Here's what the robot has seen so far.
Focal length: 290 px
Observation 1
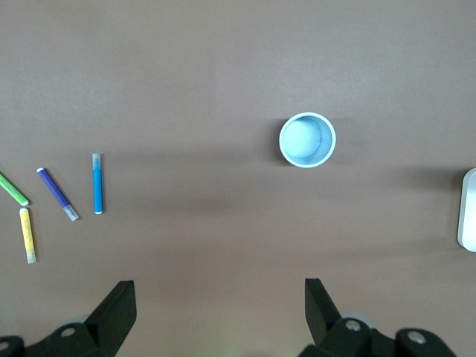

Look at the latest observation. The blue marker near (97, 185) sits 60.1 centimetres from the camera.
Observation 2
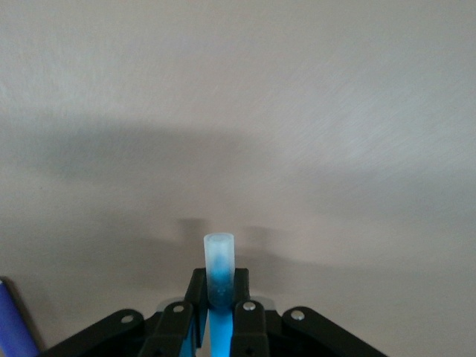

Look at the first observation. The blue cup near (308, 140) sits 55.6 centimetres from the camera.
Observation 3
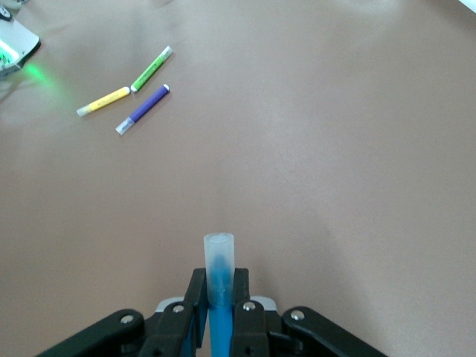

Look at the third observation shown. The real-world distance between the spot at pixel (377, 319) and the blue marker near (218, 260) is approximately 20.1 centimetres.
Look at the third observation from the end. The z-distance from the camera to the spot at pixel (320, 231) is 59.5 centimetres.
